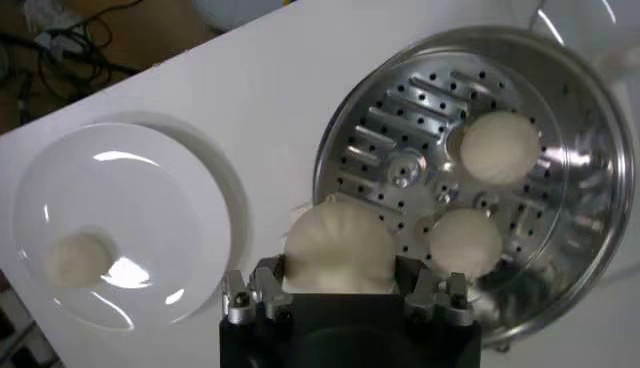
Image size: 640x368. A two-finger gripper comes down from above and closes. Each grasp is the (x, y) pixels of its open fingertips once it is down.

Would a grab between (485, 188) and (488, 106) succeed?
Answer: Yes

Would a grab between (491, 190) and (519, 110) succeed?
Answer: Yes

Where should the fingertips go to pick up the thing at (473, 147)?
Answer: [[488, 189], [504, 104]]

